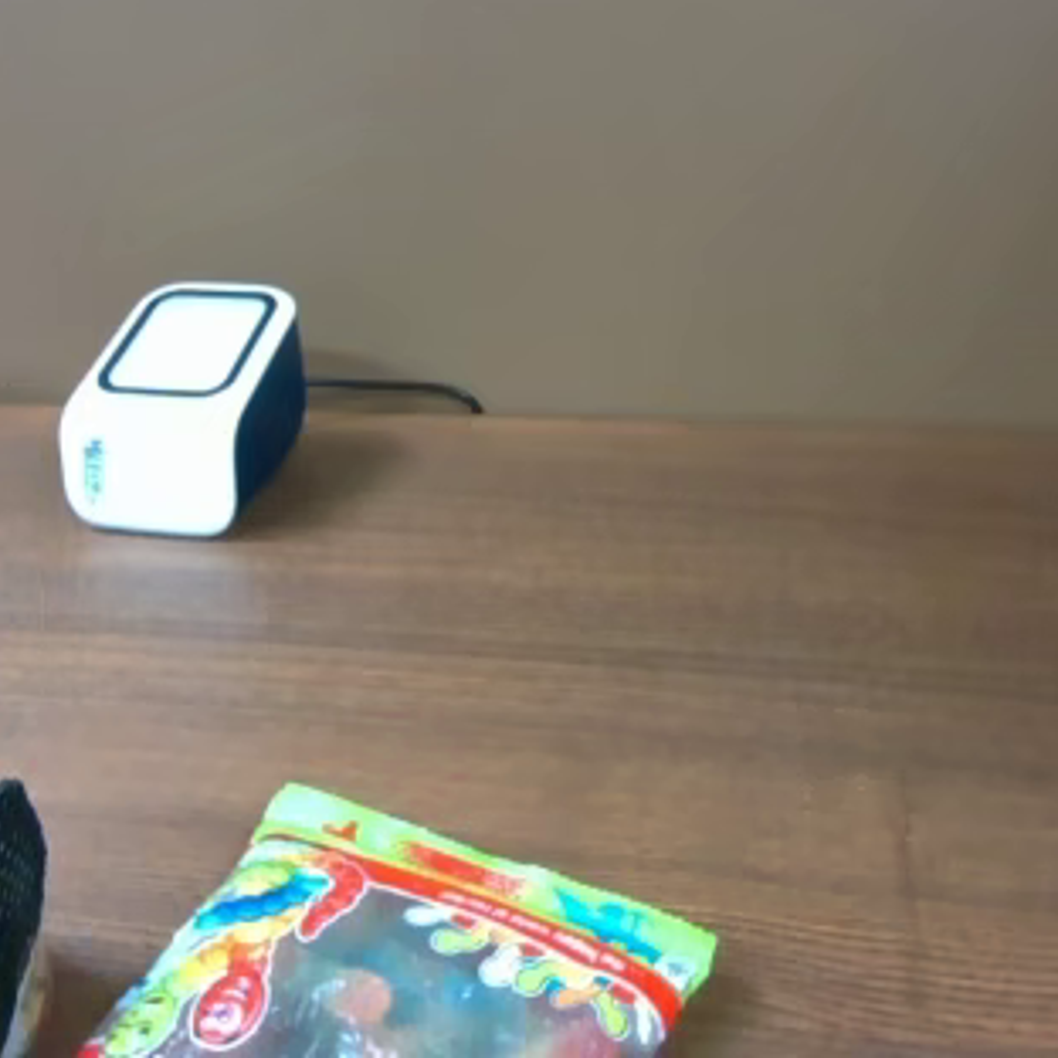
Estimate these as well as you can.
Because of the white barcode scanner, which side of the frame is the safe lane, left or right?
Right.
Say someone nudges the white barcode scanner straight toward the middle of the picture. Would it slide left or right?
Right.
